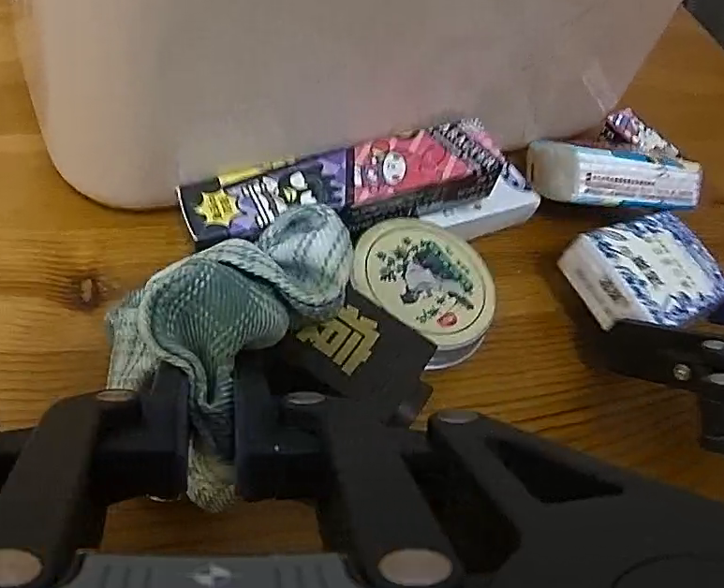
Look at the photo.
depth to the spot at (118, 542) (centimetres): 16.8
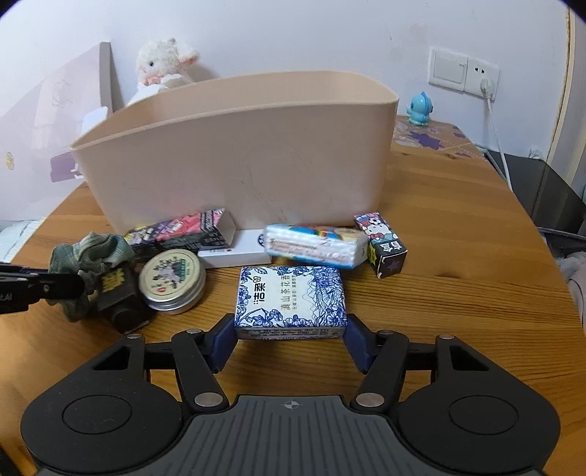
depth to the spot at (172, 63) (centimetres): 41.3
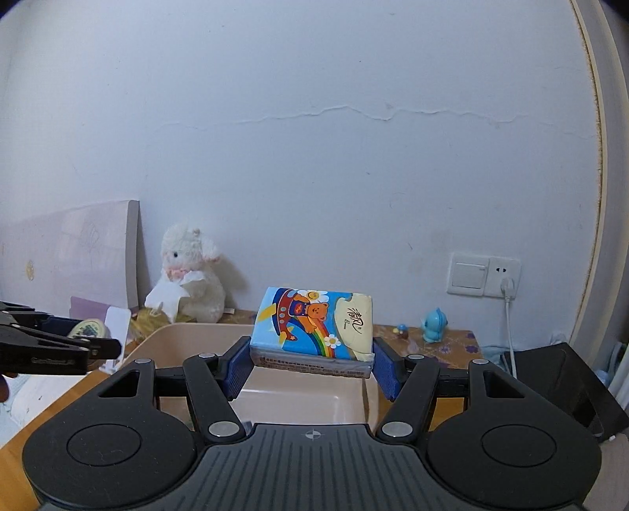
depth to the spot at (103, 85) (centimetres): 58.5
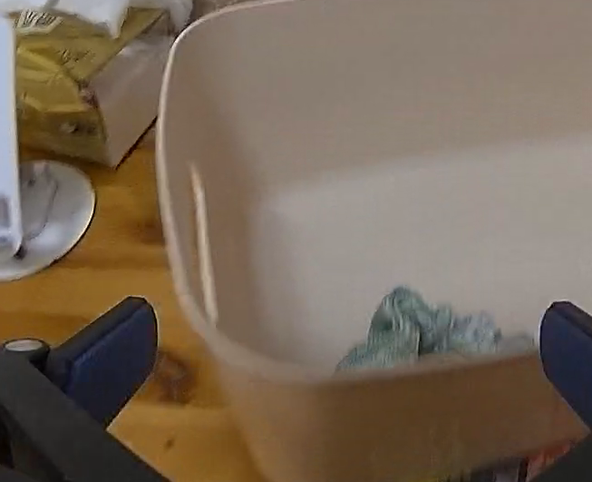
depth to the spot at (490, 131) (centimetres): 36.0
